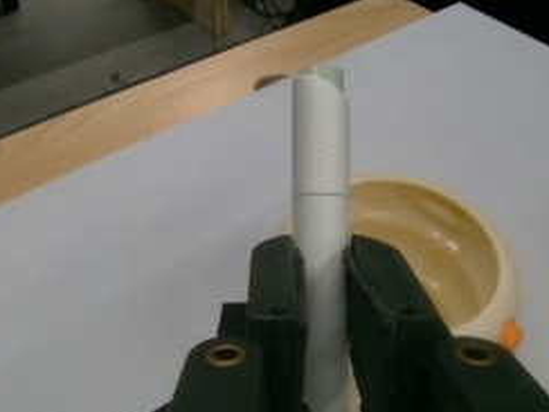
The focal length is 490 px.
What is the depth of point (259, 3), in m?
1.778
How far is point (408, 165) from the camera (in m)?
0.375
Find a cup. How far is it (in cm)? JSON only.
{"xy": [437, 244], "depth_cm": 23.2}
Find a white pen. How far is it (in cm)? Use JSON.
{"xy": [320, 239], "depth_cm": 9.8}
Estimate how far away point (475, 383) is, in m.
0.062
